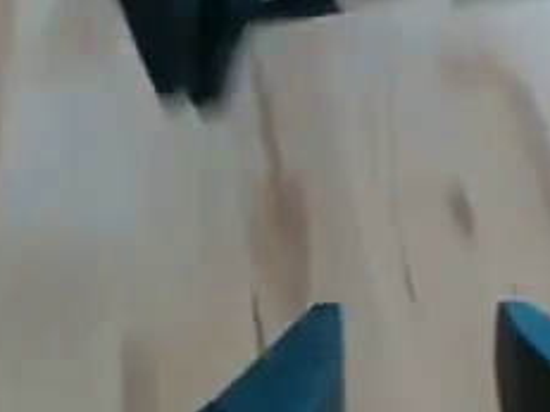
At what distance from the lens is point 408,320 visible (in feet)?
0.882

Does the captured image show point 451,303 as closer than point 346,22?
Yes

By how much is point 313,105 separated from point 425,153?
0.166 feet

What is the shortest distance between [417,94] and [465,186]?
5.1 cm

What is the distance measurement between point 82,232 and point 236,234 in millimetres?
54

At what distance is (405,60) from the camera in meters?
0.341

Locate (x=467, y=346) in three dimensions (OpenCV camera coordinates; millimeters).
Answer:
(68, 49, 265)

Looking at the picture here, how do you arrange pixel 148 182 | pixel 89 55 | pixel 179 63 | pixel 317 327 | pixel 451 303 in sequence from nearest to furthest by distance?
1. pixel 317 327
2. pixel 179 63
3. pixel 451 303
4. pixel 148 182
5. pixel 89 55

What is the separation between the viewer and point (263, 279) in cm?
27.5

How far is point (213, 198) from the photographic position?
0.293 m

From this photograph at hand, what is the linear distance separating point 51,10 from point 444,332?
0.215 m

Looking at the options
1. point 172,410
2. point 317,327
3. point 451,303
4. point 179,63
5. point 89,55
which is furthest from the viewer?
point 89,55

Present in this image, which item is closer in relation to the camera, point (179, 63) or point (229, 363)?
point (179, 63)

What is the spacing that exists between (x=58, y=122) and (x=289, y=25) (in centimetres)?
11.1

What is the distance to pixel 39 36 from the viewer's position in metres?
0.335

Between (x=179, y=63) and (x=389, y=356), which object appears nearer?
(x=179, y=63)

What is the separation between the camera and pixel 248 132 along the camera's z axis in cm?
31.2

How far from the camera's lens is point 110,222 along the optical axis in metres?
0.285

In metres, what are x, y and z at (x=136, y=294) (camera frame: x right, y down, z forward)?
(-0.046, 0.030, 0.270)

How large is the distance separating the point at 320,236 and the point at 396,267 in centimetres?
3.0

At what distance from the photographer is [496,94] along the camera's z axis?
1.093ft

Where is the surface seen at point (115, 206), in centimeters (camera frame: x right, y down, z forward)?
(-5.7, 0.0, 28.9)

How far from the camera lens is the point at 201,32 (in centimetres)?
20.1
